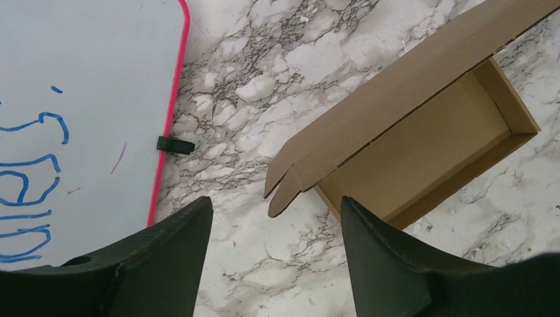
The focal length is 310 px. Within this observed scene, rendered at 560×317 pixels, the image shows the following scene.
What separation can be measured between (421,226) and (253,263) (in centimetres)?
18.2

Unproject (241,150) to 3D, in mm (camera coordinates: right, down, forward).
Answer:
(-39, -8, 318)

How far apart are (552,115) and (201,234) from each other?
0.363 metres

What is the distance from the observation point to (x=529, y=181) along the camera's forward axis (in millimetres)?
305

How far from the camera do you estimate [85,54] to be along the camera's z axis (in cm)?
23.4

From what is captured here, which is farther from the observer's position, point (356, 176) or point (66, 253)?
point (356, 176)

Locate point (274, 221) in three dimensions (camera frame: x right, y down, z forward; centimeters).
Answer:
(-0.6, 6.6, 32.1)

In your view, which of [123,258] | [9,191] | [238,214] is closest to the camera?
[123,258]

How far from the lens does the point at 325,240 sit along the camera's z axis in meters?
0.320

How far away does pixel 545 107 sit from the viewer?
11.80 inches

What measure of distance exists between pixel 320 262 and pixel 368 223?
236mm

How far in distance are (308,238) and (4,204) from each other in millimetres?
251

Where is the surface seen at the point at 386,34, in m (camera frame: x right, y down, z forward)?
(0.107, -0.124, 0.303)

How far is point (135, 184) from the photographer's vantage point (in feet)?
0.928

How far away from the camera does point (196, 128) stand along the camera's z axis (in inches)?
12.54

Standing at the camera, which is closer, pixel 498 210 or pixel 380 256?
pixel 380 256

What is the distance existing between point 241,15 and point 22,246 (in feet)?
0.890

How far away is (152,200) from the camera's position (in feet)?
0.977

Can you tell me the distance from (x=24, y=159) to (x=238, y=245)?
195 millimetres

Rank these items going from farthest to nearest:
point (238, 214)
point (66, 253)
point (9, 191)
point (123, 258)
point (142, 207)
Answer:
point (238, 214)
point (142, 207)
point (66, 253)
point (9, 191)
point (123, 258)

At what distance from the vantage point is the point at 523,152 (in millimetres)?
304

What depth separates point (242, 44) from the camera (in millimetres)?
311
